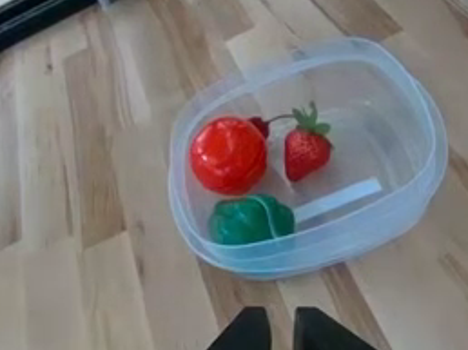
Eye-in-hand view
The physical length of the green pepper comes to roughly 52 millimetres.
